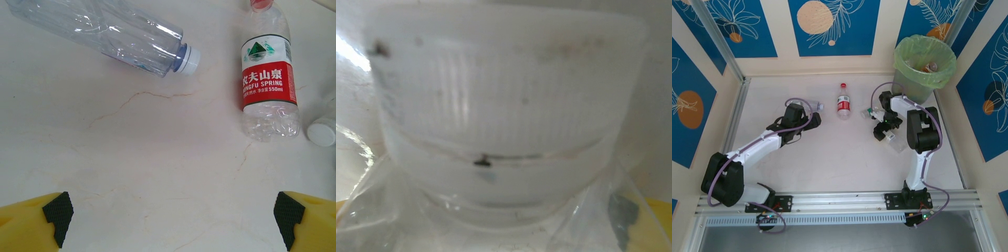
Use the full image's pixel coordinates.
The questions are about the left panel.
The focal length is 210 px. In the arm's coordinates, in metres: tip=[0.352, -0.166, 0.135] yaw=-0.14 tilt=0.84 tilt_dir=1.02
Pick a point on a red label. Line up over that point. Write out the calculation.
Red label: at (267, 79)
Going straight down, the gripper lands at: (121, 196)
Gap right in the image ≈ 0.154 m
Gap up in the image ≈ 0.130 m
Image right, in the arm's axes = (cos(yaw), sin(yaw)) = (cos(-0.14), sin(-0.14)) = (0.990, -0.140)
Image up, in the arm's axes = (-sin(yaw), cos(yaw)) = (0.140, 0.990)
Move = gap right × image right + gap up × image up = 0.154 × (0.990, -0.140) + 0.130 × (0.140, 0.990) = (0.171, 0.107) m
Goal = tip + move = (0.352, -0.166) + (0.171, 0.107) = (0.523, -0.059) m
Length of the move = √(0.171² + 0.107²) = 0.202 m
Lined up already (within 0.02 m)? 0.202 ≥ 0.02, so no
